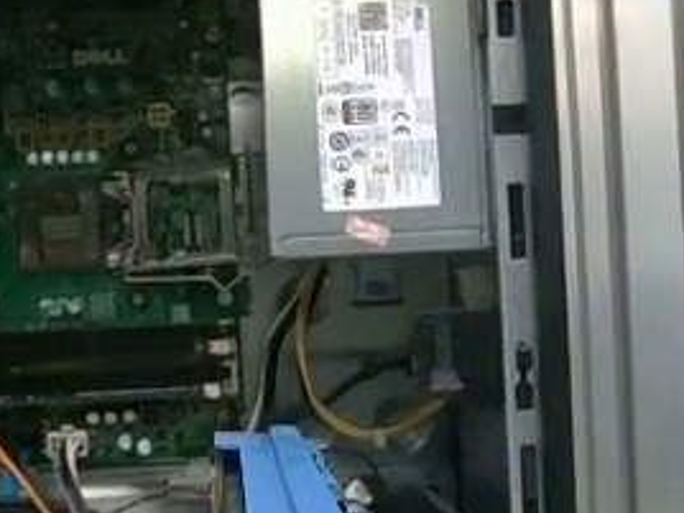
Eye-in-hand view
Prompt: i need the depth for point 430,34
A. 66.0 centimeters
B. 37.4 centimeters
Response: B

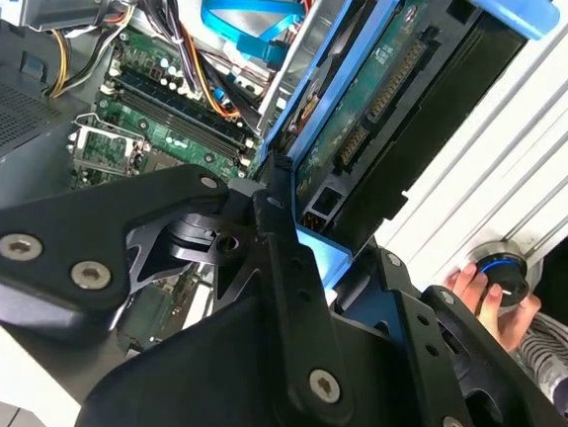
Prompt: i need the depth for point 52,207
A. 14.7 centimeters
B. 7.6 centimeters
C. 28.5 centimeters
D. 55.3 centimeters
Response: B

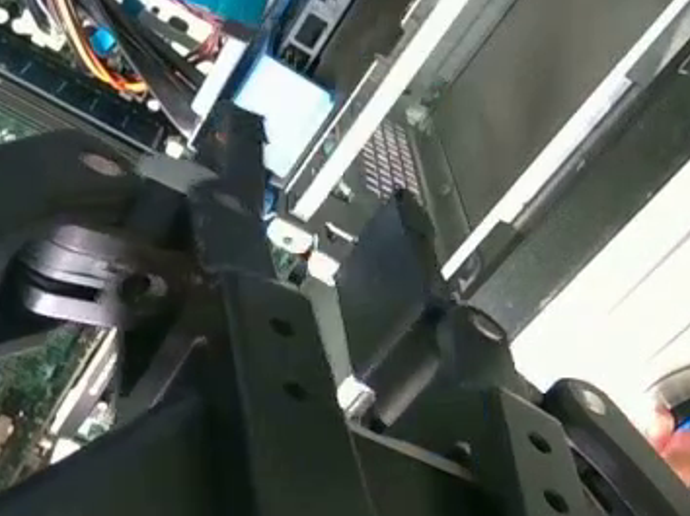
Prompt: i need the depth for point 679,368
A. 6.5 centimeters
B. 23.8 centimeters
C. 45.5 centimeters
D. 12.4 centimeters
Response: C

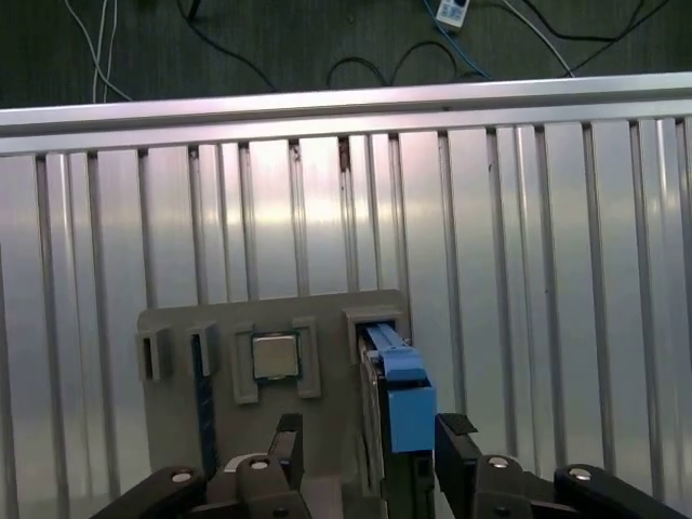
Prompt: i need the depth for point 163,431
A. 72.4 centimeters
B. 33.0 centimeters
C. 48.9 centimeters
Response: B

